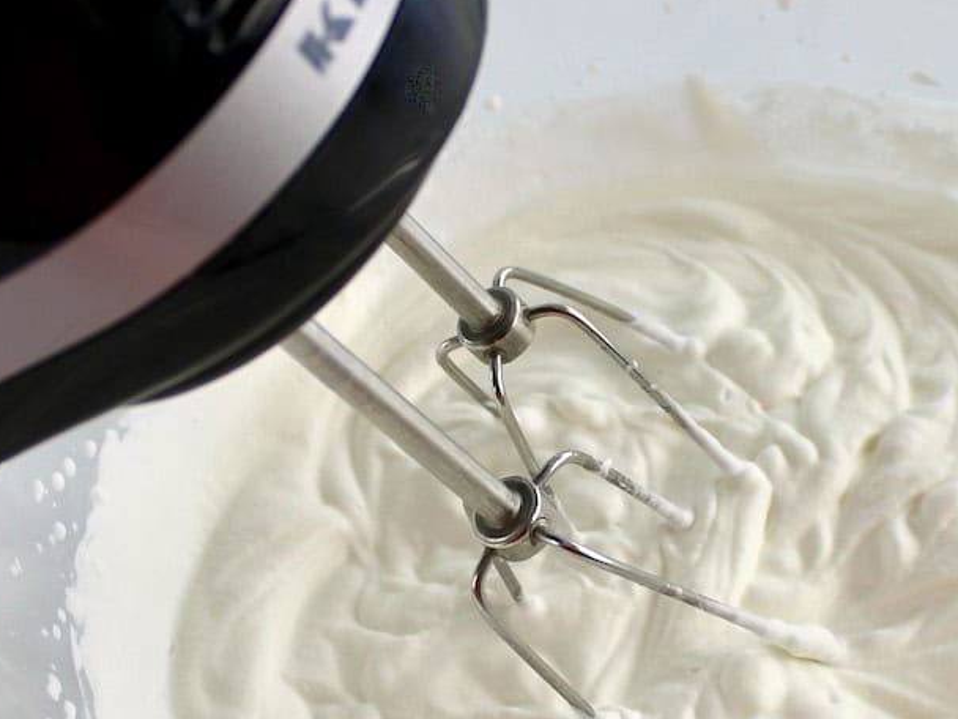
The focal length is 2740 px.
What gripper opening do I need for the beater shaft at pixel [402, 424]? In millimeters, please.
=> 6 mm
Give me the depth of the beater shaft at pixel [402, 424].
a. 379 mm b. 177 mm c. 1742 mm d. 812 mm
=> a.
